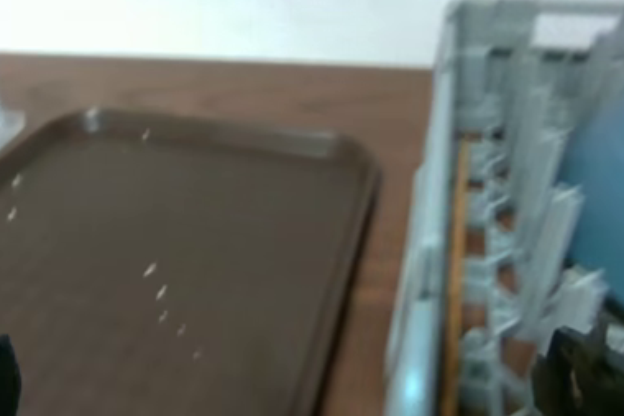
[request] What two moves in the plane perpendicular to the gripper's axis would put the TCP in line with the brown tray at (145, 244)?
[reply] Move 8.5 cm to the left and 11.5 cm down.
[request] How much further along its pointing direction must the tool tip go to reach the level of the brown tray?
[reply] Around 23.7 cm to go.
